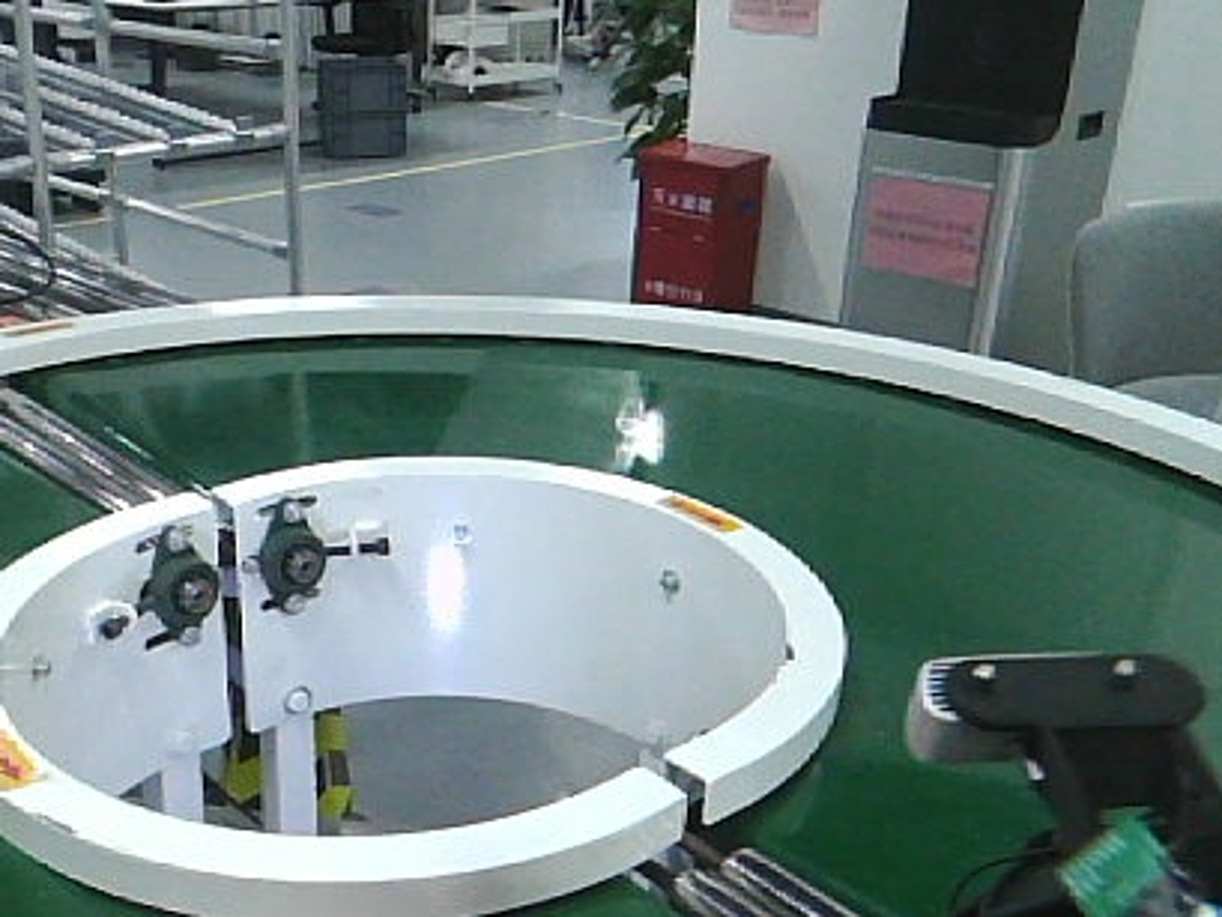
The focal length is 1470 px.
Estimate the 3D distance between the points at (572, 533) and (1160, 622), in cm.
47.3
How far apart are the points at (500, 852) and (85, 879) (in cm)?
23.4
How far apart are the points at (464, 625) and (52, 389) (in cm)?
61.6
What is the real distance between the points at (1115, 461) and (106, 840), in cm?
109.4
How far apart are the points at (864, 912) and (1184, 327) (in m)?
1.667
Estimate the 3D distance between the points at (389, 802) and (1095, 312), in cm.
124.9
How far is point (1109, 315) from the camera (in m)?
2.097
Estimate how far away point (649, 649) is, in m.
1.271
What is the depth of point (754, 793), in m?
0.885
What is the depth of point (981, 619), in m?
1.134
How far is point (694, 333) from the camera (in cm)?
171.6
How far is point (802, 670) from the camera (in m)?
0.978
